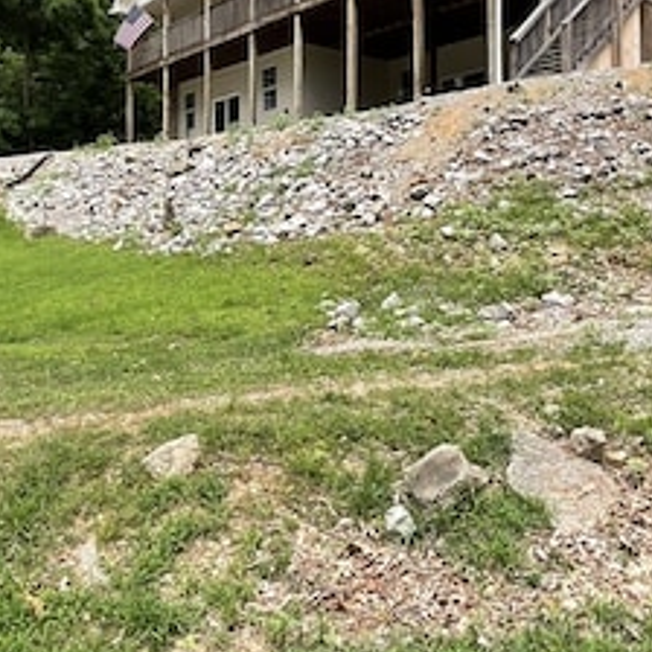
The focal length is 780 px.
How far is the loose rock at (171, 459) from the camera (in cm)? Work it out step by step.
Endpoints: (143, 467), (202, 445)
Real span ≈ 30.7 cm
Apparent span = sqrt((202 - 143)^2 + (467 - 445)^2) = 63 px
Depth = focal length * real span / apparent span = 780 * 30.7 / 63 = 380.1 cm
